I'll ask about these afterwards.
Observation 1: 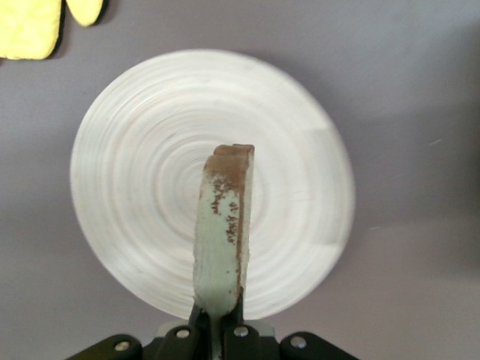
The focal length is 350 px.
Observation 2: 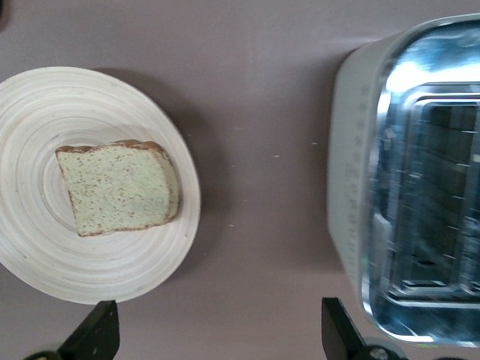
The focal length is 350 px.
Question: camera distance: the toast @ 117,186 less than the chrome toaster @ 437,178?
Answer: no

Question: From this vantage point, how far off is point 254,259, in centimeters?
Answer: 46.8 centimetres

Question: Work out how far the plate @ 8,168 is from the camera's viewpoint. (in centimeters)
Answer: 43.6 centimetres

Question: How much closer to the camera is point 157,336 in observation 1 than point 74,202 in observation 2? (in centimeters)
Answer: 30.8 centimetres

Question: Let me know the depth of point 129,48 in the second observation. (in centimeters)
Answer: 40.8 centimetres

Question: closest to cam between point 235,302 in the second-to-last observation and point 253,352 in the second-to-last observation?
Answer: point 253,352 in the second-to-last observation

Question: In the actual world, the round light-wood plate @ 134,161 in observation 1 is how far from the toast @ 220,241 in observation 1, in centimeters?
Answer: 28.7 centimetres

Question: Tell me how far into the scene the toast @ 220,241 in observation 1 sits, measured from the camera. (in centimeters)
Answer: 12.4 centimetres

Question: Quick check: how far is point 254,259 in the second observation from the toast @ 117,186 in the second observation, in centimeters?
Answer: 20.1 centimetres

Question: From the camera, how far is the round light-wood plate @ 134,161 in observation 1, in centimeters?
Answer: 38.5 centimetres

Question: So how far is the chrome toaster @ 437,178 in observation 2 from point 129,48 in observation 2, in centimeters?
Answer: 35.5 centimetres

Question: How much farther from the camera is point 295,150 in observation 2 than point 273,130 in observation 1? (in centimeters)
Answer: 7.7 centimetres

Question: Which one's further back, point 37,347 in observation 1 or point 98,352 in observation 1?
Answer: point 37,347 in observation 1

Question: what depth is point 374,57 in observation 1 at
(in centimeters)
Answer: 33.5 centimetres

